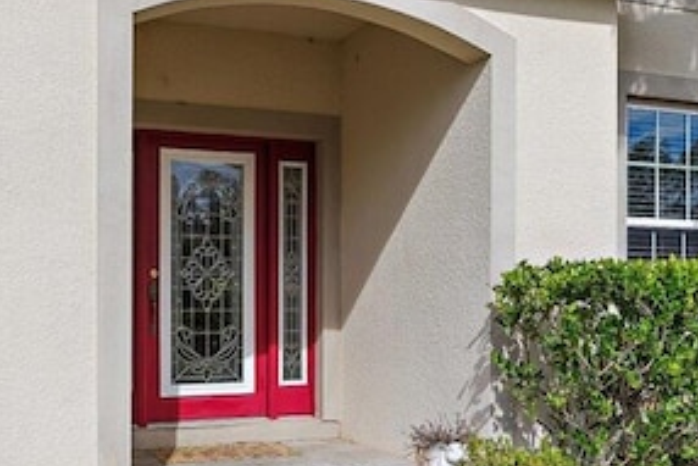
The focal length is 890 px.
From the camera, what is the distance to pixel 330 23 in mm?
8138

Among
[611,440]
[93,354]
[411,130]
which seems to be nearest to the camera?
[93,354]

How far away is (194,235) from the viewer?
8.32 metres

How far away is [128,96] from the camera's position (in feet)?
18.2

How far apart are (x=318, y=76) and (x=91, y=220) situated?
3775mm

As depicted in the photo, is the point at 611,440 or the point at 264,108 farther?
the point at 264,108

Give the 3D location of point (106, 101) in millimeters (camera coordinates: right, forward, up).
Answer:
(-1494, 5474, 813)

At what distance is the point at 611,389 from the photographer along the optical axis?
6370 millimetres

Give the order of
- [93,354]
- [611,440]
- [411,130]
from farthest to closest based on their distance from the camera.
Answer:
[411,130] > [611,440] > [93,354]

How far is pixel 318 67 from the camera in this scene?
869 cm

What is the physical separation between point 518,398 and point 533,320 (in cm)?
59

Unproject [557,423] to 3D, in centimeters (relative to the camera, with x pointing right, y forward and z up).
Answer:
(154, 660, -141)

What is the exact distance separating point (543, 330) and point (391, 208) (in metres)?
1.99

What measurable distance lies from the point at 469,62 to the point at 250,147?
2557 mm

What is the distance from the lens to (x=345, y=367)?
8.59 metres

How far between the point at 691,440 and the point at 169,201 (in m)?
4.85

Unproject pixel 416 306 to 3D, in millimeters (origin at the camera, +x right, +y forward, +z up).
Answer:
(568, 7531, -616)

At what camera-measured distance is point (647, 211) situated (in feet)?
27.0

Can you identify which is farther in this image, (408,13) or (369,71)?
(369,71)

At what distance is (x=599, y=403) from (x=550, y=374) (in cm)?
46

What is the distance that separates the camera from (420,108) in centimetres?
757

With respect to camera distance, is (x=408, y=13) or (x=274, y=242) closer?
(x=408, y=13)

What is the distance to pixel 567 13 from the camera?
6995mm
